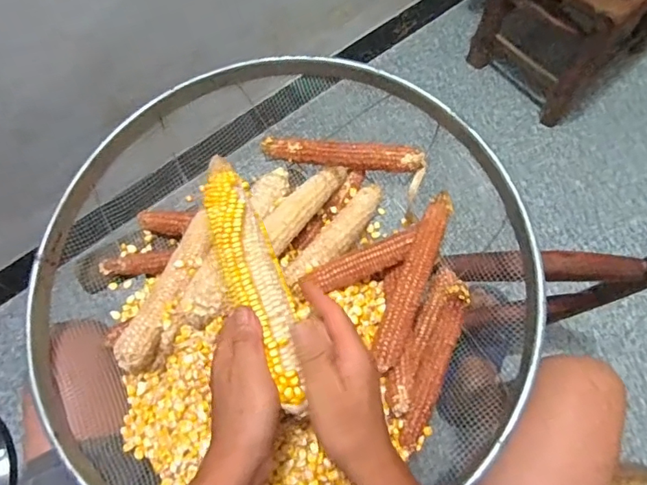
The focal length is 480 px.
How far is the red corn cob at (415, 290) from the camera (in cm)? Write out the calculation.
Edges: (444, 192), (378, 370)
True size ≈ 20.5 cm
Size in the image = sqrt((444 - 378)^2 + (370 - 192)^2) = 190 px
Depth = focal length * true size / size in the image = 480 * 20.5 / 190 = 51.8 cm
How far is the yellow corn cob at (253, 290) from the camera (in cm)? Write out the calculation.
Edges: (209, 162), (302, 413)
True size ≈ 23.5 cm
Size in the image = sqrt((302 - 209)^2 + (413 - 162)^2) = 268 px
Depth = focal length * true size / size in the image = 480 * 23.5 / 268 = 42.1 cm
